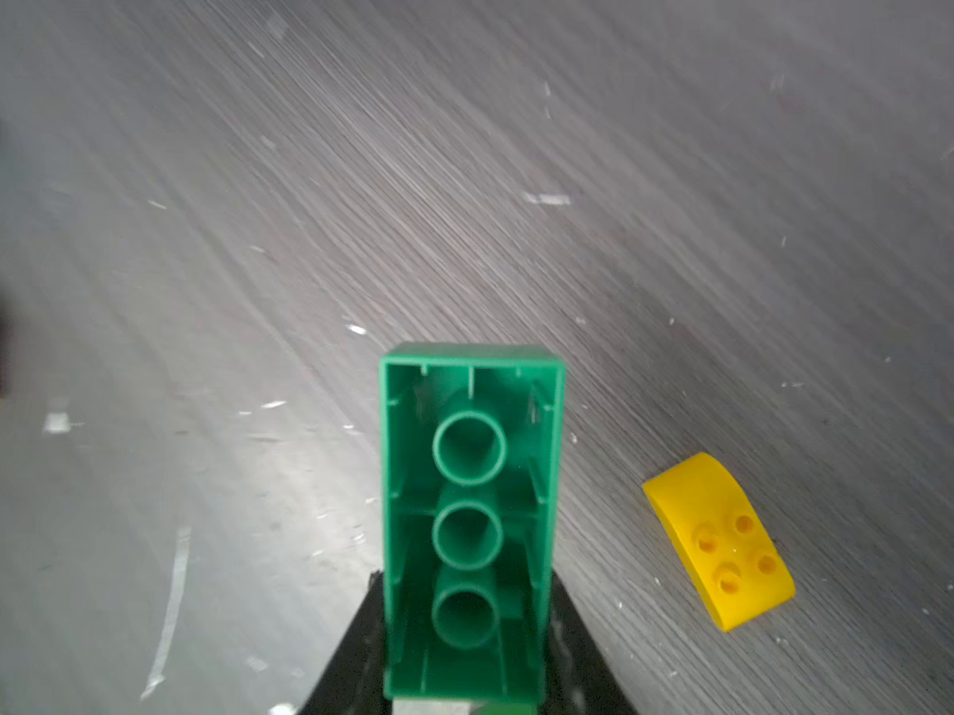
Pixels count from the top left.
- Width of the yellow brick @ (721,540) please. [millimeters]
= 33
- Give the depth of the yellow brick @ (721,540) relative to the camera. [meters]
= 0.159
